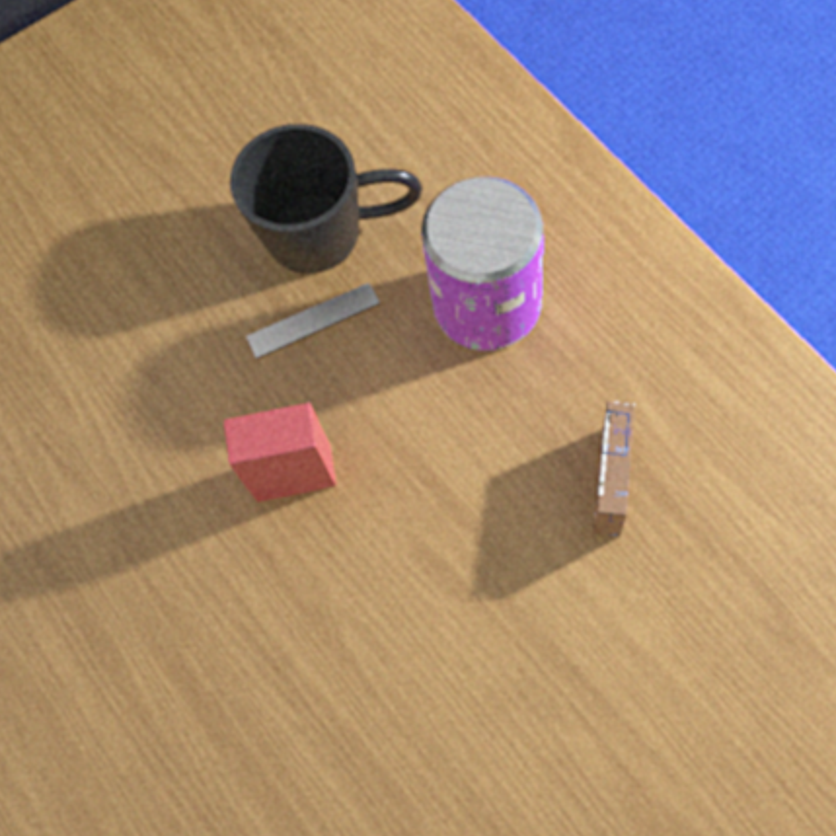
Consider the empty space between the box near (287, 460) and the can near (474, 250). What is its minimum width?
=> 11 cm
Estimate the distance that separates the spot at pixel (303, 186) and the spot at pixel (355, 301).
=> 10 cm
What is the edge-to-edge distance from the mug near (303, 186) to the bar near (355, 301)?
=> 2 cm
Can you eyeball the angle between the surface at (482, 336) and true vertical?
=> 0°
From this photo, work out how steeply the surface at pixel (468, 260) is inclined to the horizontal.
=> 1°
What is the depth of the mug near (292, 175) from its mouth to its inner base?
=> 7 cm
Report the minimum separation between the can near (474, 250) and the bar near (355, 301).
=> 4 cm
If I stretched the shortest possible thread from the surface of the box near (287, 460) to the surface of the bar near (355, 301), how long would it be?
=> 7 cm
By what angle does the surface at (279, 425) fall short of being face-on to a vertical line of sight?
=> 0°
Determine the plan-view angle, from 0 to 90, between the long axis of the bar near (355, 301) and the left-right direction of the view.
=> 25°
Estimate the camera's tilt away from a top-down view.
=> 21°
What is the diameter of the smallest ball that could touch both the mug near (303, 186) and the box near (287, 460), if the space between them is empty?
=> 12 cm
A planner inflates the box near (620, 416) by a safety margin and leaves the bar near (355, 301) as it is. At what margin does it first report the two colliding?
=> 18 cm
